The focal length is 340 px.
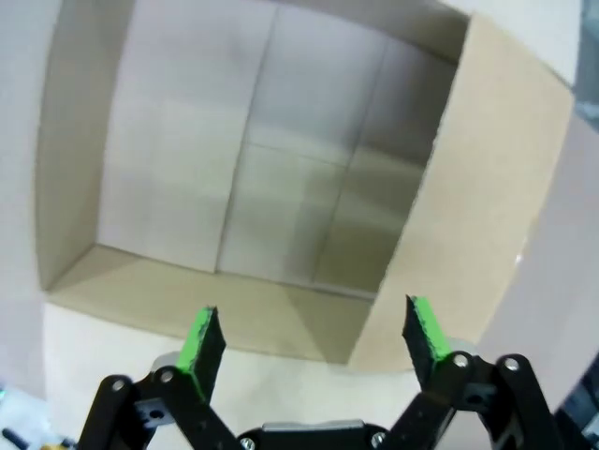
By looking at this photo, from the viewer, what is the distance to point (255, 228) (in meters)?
0.302

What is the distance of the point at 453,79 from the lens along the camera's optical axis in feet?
0.885

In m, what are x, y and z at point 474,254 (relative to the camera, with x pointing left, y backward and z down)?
(-0.117, -0.207, 0.015)

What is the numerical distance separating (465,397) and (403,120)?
245 millimetres

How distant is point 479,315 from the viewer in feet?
0.763

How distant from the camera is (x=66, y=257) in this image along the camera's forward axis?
233 mm

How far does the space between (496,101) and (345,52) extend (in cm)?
13.9

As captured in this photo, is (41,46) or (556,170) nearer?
(41,46)

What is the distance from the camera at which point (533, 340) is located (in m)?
0.406

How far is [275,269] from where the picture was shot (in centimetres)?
31.9

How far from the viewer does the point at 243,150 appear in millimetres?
276

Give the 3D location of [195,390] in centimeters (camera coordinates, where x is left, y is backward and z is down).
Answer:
(3.3, -9.5, 4.9)

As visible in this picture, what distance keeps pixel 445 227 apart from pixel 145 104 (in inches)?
9.72

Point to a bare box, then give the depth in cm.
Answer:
(235, 187), 28.7 cm

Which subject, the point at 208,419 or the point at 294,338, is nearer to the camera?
the point at 208,419

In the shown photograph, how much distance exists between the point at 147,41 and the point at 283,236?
0.210 metres

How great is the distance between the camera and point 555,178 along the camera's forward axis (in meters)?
0.319

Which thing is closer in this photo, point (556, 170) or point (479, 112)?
point (479, 112)
